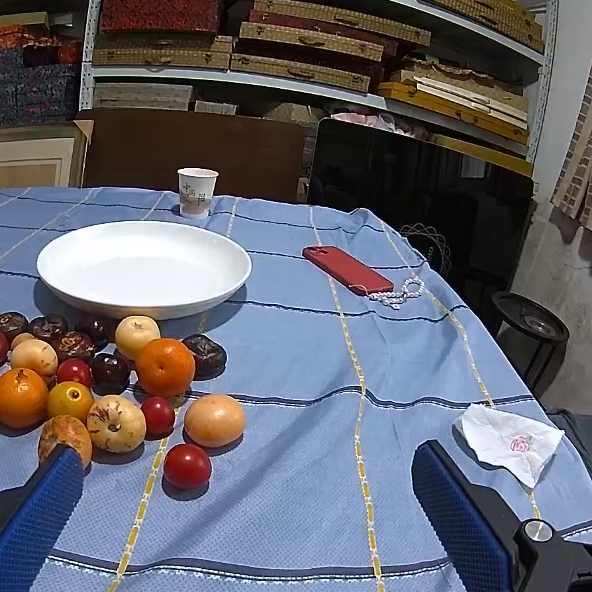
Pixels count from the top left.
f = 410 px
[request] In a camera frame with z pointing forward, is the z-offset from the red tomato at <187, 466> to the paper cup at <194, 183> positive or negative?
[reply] positive
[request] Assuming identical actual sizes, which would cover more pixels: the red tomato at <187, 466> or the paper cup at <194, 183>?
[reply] the red tomato
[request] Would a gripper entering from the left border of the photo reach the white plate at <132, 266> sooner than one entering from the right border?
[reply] yes
